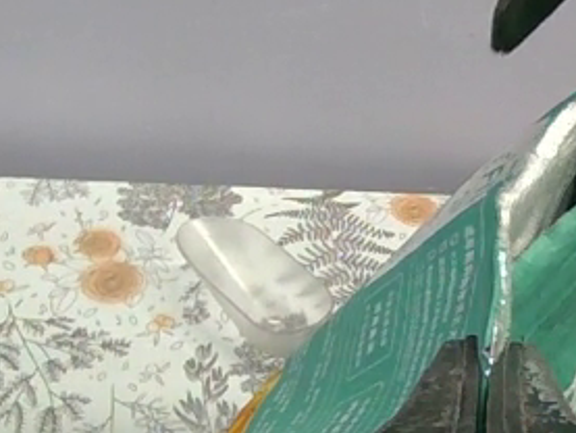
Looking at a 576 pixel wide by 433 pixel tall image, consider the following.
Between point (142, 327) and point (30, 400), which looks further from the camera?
point (142, 327)

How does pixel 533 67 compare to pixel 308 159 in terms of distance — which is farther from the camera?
pixel 308 159

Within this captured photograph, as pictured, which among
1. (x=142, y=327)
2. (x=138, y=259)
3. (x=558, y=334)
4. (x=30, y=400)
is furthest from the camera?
(x=138, y=259)

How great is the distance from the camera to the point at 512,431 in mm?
97

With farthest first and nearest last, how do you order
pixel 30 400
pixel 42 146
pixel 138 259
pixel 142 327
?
pixel 42 146 > pixel 138 259 > pixel 142 327 > pixel 30 400

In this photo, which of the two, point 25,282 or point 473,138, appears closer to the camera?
point 25,282

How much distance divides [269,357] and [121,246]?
14.7cm

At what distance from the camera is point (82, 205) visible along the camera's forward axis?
0.714 meters

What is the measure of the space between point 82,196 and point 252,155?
0.432ft

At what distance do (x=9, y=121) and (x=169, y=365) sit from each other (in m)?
0.251

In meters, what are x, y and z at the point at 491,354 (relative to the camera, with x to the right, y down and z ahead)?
(0.030, 0.021, 0.130)

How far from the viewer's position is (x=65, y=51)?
0.701 m

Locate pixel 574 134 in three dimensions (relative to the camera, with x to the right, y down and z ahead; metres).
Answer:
(0.055, -0.016, 0.166)

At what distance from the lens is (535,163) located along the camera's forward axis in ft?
0.534

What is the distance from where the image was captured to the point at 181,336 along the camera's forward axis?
615mm

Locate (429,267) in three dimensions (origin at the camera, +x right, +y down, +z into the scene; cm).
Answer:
(2.6, 0.9, 16.1)

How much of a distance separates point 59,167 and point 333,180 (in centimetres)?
21.3

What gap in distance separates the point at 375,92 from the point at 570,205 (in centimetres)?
56.1

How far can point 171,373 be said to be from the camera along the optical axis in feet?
1.933

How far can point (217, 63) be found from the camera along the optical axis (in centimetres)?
70.6

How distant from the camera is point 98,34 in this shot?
27.22 inches

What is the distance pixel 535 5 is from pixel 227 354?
1.364 ft

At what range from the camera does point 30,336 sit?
0.611 metres
